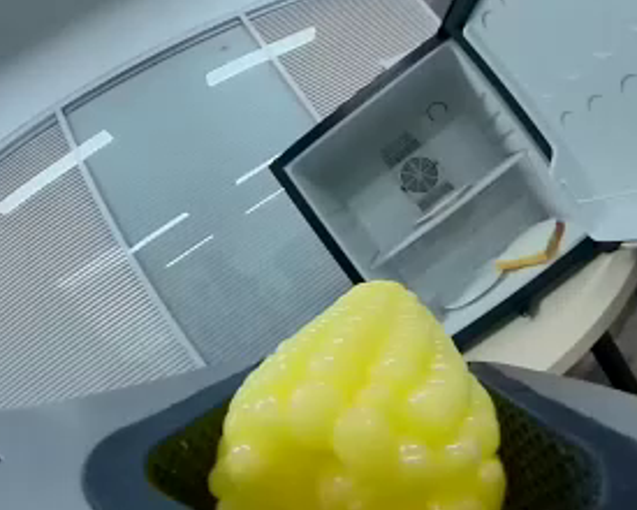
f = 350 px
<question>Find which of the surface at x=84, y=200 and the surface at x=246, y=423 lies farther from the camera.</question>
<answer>the surface at x=84, y=200</answer>
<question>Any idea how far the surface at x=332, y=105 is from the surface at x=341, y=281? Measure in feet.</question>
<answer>3.0 ft</answer>
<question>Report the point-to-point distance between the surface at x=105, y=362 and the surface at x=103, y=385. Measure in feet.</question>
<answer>0.4 ft</answer>
